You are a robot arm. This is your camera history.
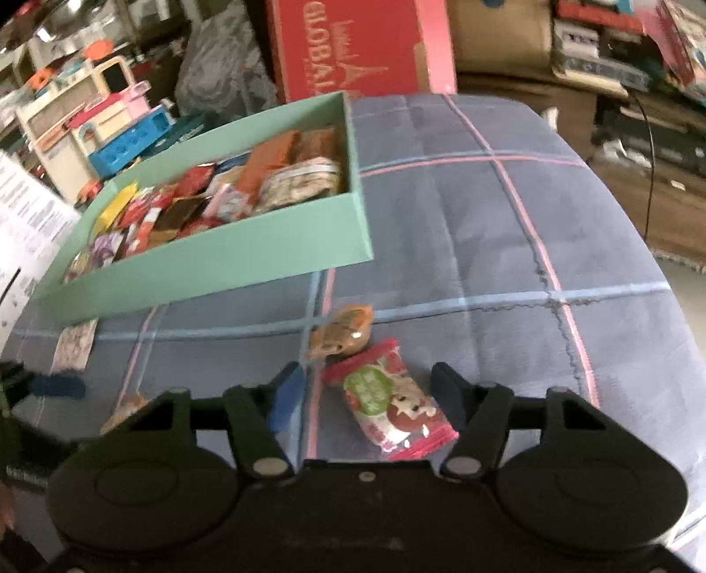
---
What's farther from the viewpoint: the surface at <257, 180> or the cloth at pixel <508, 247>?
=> surface at <257, 180>
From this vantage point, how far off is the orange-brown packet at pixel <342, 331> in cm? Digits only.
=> 18.0
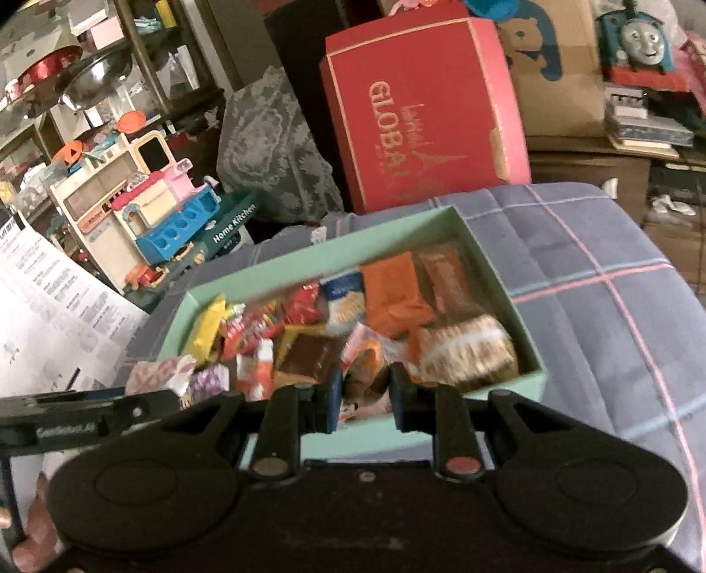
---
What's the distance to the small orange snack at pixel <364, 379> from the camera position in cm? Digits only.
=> 14.1
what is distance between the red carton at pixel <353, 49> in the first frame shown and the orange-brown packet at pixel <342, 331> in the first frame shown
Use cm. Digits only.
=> 54.1
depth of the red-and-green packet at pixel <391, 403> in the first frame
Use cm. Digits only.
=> 13.4
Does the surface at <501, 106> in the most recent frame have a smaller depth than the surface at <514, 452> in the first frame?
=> No.
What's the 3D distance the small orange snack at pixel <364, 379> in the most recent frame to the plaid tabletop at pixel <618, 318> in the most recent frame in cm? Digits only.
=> 26.8
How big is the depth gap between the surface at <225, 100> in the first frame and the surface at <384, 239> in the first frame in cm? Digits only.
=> 64.0
